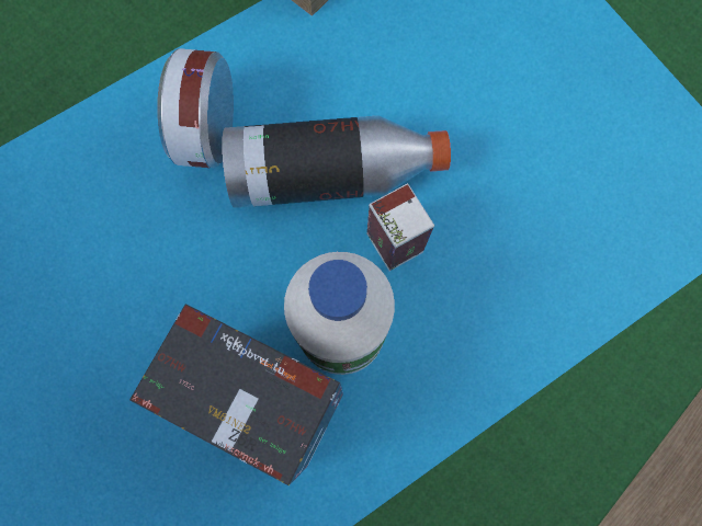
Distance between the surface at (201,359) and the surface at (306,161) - 17.4 cm
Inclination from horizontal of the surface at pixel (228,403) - 0 degrees
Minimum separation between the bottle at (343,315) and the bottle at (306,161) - 6.4 cm
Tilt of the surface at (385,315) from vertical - 33 degrees
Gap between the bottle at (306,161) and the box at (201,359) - 9.5 cm
